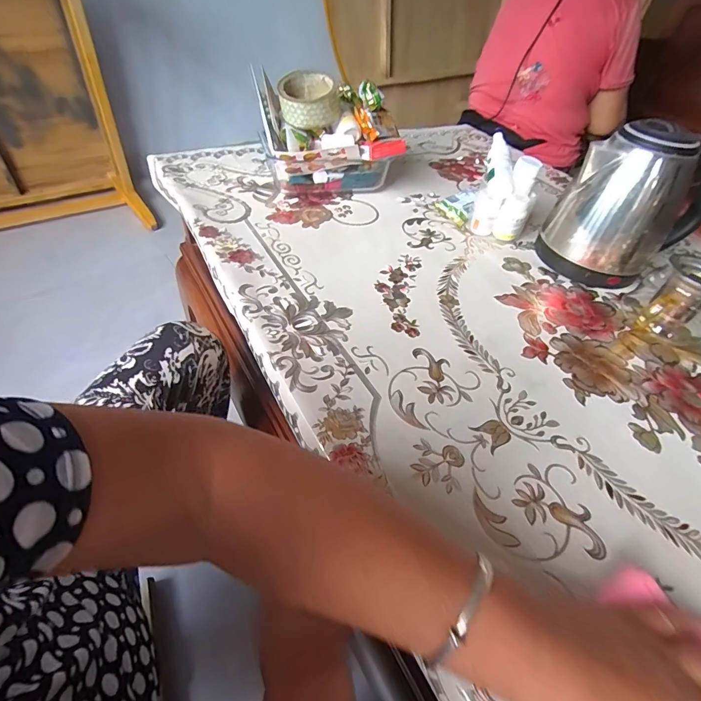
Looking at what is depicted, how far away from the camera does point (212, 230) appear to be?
0.549 metres

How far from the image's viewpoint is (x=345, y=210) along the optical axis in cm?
63.6

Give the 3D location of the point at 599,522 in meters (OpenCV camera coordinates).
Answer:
(0.205, 0.141, 0.323)

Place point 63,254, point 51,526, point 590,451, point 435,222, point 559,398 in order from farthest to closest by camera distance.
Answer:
1. point 63,254
2. point 435,222
3. point 559,398
4. point 590,451
5. point 51,526

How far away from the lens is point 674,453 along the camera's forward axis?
0.376 m

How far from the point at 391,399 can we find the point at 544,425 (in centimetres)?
15.1

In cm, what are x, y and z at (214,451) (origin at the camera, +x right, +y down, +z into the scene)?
(-7.5, 5.5, 21.3)

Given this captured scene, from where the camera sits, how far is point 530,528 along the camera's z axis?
0.314m

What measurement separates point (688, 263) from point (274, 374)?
515 mm

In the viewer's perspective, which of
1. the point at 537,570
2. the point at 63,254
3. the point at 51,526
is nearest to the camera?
the point at 51,526

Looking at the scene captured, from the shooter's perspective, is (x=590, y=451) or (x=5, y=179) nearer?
(x=590, y=451)

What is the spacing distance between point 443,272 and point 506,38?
2.951 ft

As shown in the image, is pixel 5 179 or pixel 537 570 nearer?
pixel 537 570

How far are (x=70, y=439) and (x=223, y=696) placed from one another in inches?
28.85

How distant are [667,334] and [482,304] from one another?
22.8 cm

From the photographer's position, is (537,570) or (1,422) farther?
(537,570)

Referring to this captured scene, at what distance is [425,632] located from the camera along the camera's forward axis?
0.693 ft

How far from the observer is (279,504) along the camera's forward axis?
0.696ft

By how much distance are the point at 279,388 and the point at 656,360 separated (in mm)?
439

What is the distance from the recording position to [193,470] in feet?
0.658

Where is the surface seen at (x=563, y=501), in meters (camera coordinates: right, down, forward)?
(0.181, 0.128, 0.333)

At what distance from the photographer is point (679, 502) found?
0.341 metres

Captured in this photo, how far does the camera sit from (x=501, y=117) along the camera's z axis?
3.561 ft
